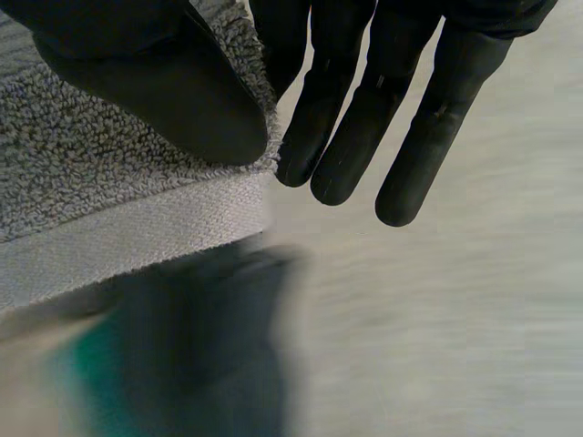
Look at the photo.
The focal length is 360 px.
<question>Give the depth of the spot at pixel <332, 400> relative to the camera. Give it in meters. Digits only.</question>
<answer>0.446</answer>
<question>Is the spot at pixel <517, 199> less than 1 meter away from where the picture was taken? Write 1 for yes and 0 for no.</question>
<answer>1</answer>
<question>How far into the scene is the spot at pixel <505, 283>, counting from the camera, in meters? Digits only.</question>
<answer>0.436</answer>
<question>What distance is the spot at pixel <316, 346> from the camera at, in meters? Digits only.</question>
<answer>0.443</answer>
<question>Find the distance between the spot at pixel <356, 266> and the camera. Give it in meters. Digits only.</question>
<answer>0.440</answer>
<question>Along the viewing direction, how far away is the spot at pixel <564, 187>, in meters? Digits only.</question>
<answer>0.429</answer>
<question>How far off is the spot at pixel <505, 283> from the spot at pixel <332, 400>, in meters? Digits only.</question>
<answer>0.256</answer>
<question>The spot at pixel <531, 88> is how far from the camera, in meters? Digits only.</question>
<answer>0.424</answer>
